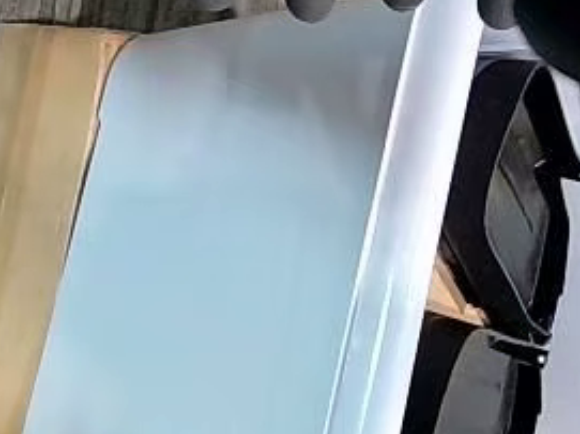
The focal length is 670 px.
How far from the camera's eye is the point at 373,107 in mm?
279

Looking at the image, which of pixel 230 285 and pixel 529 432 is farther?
pixel 529 432

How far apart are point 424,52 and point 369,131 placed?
0.043 m

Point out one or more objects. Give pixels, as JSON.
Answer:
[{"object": "box", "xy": [225, 306]}, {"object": "wooden board", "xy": [11, 242]}]

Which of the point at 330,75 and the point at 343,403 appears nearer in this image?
the point at 343,403

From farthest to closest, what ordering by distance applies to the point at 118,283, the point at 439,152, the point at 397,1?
the point at 118,283, the point at 439,152, the point at 397,1

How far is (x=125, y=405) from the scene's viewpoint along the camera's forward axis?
394 mm

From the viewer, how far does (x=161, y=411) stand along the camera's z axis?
0.367m

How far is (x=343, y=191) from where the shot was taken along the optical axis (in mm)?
287

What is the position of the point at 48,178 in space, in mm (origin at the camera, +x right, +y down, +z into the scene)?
(-171, -29, 495)

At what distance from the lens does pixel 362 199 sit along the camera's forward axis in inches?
10.93

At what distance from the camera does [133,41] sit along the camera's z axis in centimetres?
44.9

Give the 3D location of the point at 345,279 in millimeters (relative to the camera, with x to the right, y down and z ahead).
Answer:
(24, 26, 279)

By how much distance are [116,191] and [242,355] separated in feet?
0.529

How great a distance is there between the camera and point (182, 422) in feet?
1.154

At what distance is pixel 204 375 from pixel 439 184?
162 mm

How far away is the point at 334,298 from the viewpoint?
283 millimetres

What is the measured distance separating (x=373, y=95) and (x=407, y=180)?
0.147 ft
